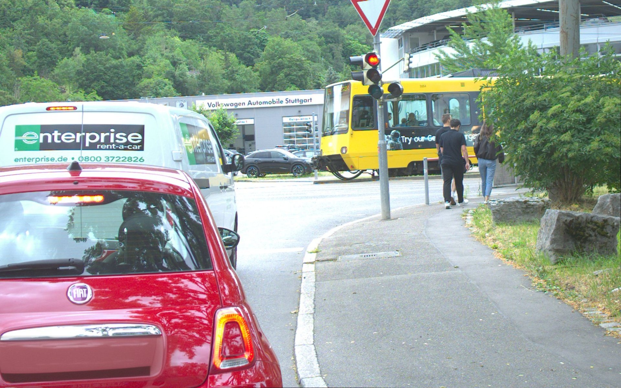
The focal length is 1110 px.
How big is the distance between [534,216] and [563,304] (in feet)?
20.0

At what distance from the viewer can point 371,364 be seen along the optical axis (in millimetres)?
7570

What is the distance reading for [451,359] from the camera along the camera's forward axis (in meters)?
7.63

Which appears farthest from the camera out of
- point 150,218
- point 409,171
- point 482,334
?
point 409,171

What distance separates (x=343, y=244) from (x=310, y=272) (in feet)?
6.68

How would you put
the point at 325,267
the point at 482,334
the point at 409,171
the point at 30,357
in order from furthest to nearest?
the point at 409,171, the point at 325,267, the point at 482,334, the point at 30,357

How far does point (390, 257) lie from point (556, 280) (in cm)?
310

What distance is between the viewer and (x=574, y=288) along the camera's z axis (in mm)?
10136

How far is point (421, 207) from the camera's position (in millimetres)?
23296

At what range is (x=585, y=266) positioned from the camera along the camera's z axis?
1096 centimetres

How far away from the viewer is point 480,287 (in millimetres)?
10520

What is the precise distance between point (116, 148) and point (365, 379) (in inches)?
126

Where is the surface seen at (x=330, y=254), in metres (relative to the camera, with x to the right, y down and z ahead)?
(0.29, 0.83, 14.36)

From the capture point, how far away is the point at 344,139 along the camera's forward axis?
3659cm

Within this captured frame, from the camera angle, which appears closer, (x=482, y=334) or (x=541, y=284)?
(x=482, y=334)

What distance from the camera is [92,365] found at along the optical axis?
406cm

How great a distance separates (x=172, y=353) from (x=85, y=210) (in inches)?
30.9

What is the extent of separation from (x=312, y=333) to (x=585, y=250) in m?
3.52

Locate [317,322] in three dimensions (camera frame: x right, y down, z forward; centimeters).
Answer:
(8, 112, 944)

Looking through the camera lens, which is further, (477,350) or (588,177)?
(588,177)

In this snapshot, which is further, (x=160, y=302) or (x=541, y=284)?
(x=541, y=284)

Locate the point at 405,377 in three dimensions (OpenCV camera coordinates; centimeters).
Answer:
(63, 120, 712)

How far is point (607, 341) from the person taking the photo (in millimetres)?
8097
